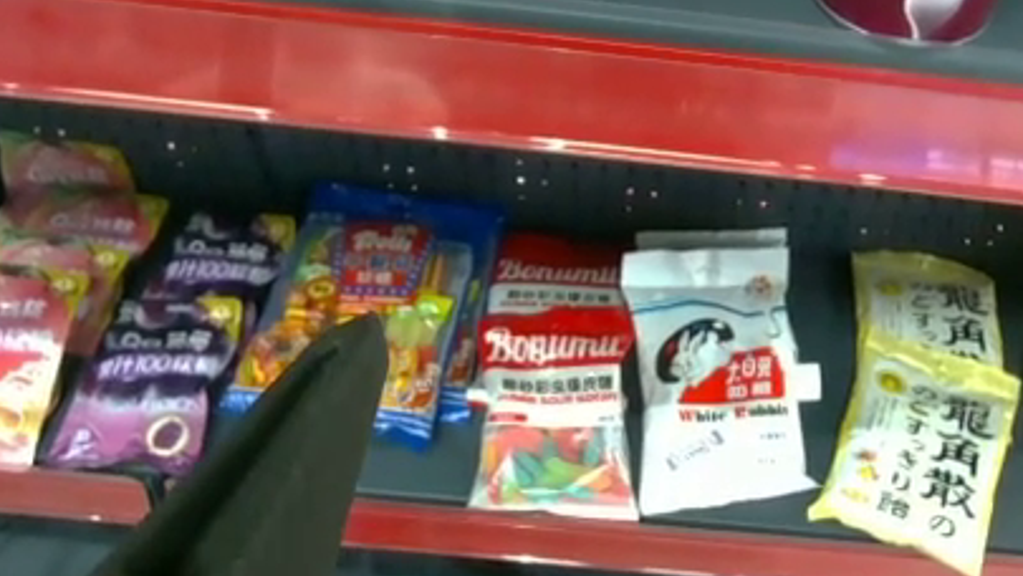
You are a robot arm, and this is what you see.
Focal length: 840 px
### In the actual world, the white packet at pixel (716, 372) is how far from the yellow packet at pixel (930, 410)?
a: 13 in
b: 2 in
c: 7 in
d: 4 in
c

### Can you tell whether the yellow packet at pixel (930, 410) is broader than 2 in?
a: No
b: Yes
b

